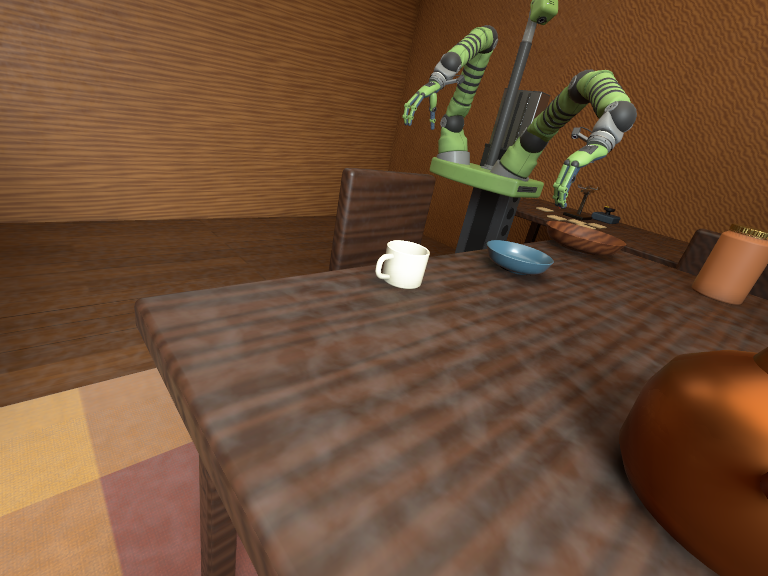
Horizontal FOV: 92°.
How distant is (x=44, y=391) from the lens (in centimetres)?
129.1

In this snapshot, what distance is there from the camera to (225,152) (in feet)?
10.260

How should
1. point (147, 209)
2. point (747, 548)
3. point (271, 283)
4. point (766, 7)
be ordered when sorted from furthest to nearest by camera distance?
point (147, 209) > point (766, 7) > point (271, 283) > point (747, 548)

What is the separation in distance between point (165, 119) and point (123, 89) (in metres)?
0.291

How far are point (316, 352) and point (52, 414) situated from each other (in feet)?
4.031

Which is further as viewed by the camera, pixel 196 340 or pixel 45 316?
pixel 45 316

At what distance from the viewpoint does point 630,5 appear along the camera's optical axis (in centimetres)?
250.6

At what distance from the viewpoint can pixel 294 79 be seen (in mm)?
3246

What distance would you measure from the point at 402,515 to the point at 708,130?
3059 millimetres

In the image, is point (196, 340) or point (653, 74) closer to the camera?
point (196, 340)

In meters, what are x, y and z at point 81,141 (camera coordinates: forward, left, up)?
(2.501, 2.031, 0.984)

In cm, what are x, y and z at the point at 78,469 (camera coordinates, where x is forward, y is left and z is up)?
(105.1, 86.2, -51.2)

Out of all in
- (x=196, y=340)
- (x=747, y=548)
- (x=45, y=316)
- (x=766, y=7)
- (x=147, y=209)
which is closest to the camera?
(x=747, y=548)

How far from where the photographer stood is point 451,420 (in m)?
0.440

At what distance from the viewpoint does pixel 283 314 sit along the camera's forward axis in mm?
585

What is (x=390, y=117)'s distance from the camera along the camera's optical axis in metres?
4.095

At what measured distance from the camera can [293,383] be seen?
44.6 cm

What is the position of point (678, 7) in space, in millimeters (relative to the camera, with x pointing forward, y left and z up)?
(2333, -1845, 1757)

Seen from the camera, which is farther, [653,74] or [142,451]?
[653,74]

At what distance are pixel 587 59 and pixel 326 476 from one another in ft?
11.153

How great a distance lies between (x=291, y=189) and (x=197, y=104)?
1.064m

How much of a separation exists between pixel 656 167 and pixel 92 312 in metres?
3.442

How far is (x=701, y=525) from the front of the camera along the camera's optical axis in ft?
1.050
